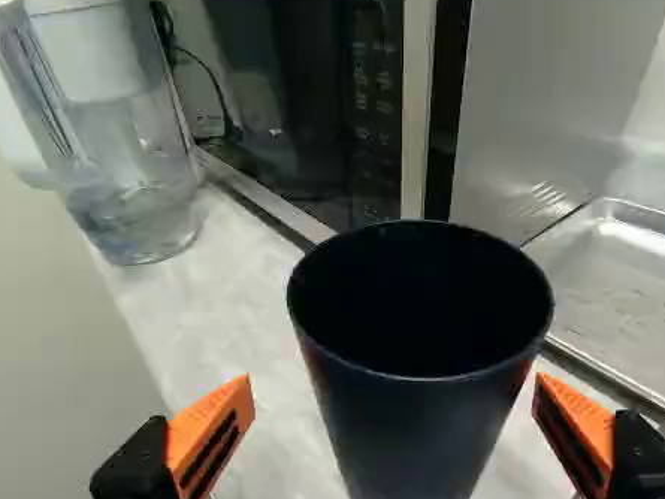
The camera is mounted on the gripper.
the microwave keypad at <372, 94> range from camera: 252 millimetres
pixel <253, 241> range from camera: 489 millimetres
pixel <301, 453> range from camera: 230 millimetres
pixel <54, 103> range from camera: 346 millimetres
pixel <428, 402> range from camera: 84 millimetres
